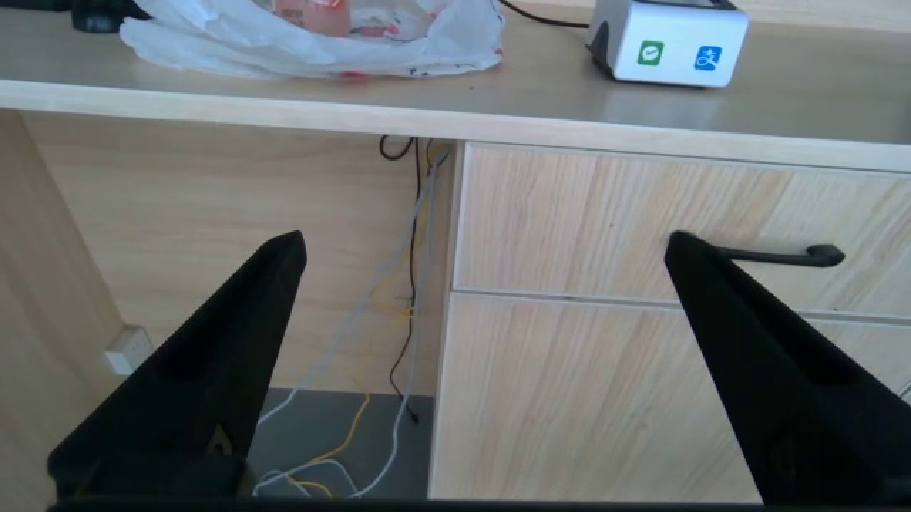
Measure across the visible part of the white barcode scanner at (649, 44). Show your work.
Physical size ≈ 12.9 cm
Edge pixels: (587, 44), (743, 44)
Size in the image = 743 − 587 = 156 px
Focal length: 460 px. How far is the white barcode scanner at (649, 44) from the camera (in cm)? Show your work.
Distance = focal length × physical size / size in the image = 460 × 12.9 / 156 = 38.0 cm
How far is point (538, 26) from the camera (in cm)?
49.8
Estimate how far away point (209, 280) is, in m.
1.083
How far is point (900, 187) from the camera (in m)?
0.319
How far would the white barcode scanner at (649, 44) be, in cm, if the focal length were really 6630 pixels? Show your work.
Distance = focal length × physical size / size in the image = 6630 × 12.9 / 156 = 548.2 cm
